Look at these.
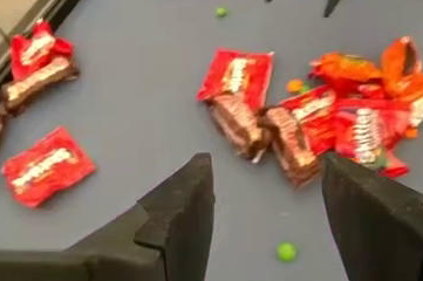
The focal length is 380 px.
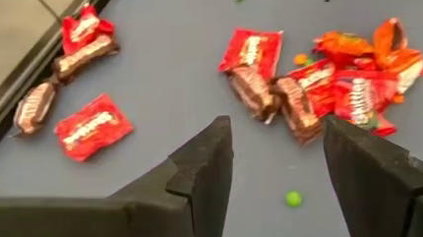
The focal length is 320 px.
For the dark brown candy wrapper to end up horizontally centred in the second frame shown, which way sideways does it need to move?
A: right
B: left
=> B
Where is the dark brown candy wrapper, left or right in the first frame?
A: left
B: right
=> B
